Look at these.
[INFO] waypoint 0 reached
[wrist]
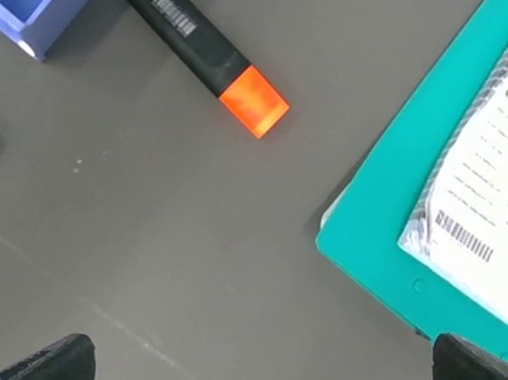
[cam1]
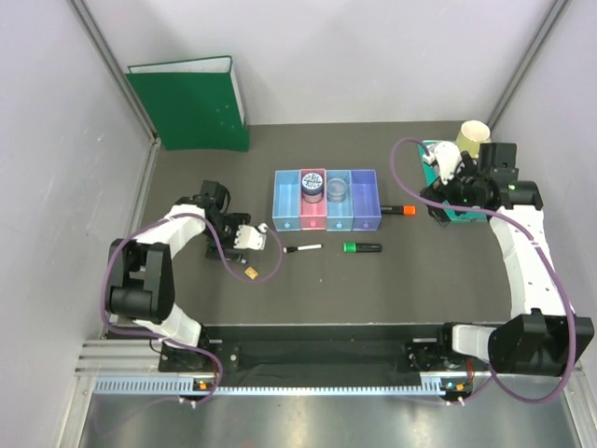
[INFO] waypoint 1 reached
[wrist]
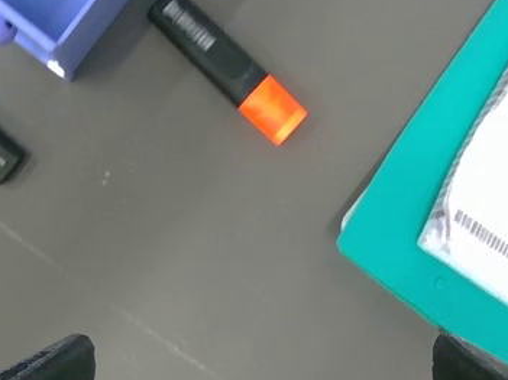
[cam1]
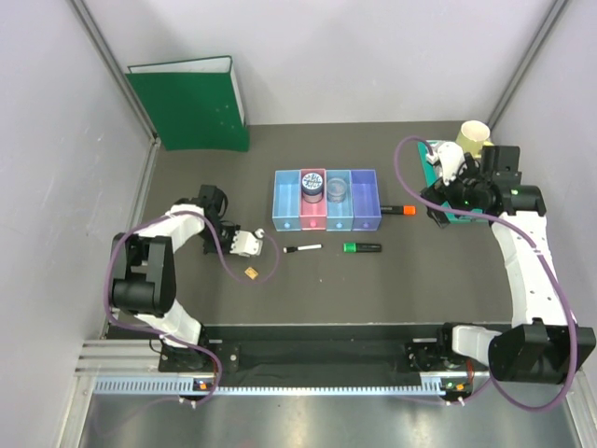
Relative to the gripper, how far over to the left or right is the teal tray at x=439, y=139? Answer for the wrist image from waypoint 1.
0.111 metres right.
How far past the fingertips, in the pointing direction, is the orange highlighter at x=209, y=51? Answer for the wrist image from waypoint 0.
Roughly 0.213 metres.
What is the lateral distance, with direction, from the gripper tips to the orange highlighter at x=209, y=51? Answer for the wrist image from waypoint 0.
0.032 metres left.
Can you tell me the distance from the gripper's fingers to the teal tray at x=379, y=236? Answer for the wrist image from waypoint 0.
Roughly 0.221 metres.
